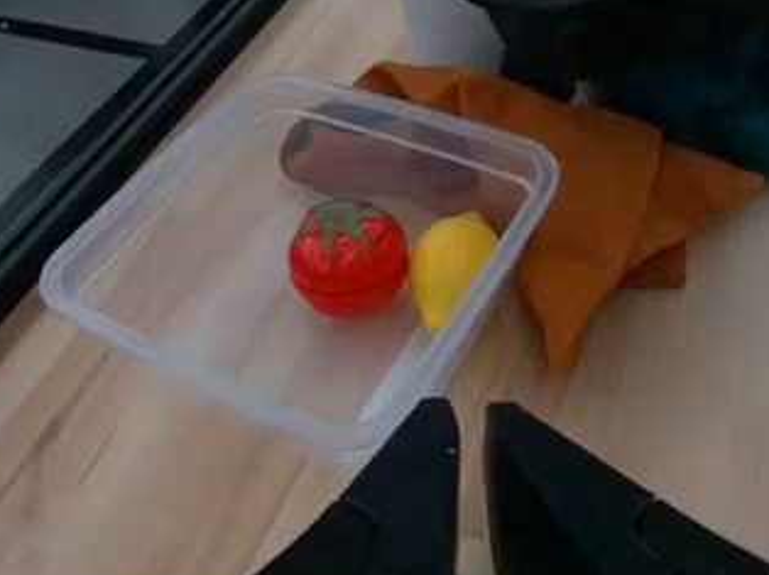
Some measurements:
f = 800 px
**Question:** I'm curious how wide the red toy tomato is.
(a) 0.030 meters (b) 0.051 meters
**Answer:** (b) 0.051 meters

